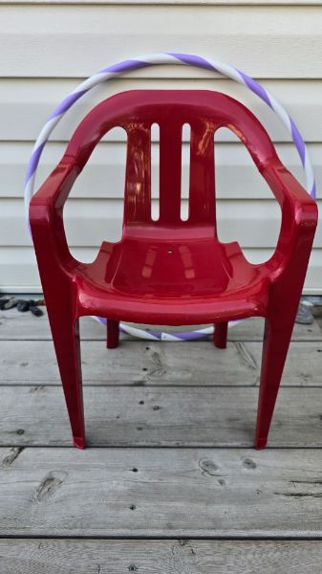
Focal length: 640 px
sensor-to-chair front leg at pixel column 69, row 365 distance:
91 centimeters
distance camera to the chair armrest at pixel column 290, row 213:
84 centimeters
the chair backrest z distance from camera:
106 centimeters
farthest of the hula hoop at pixel column 144, row 64 and the chair seat:
The hula hoop
the spot at pixel column 303, row 98 z distance from camera:
118 centimeters
the spot at pixel column 28, row 66/the spot at pixel column 125, row 464 farther from lens:
The spot at pixel column 28, row 66
